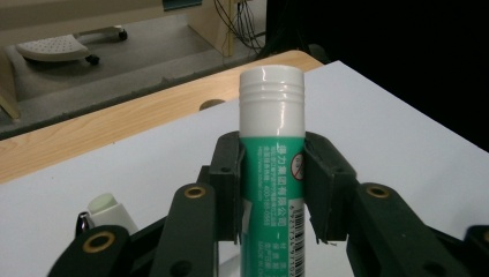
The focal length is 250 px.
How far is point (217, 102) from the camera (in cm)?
39.8
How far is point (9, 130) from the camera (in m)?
1.149
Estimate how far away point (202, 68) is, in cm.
158.7
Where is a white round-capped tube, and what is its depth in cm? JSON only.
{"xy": [270, 83], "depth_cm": 7.9}
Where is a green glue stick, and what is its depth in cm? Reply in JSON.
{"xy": [272, 129], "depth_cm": 7.8}
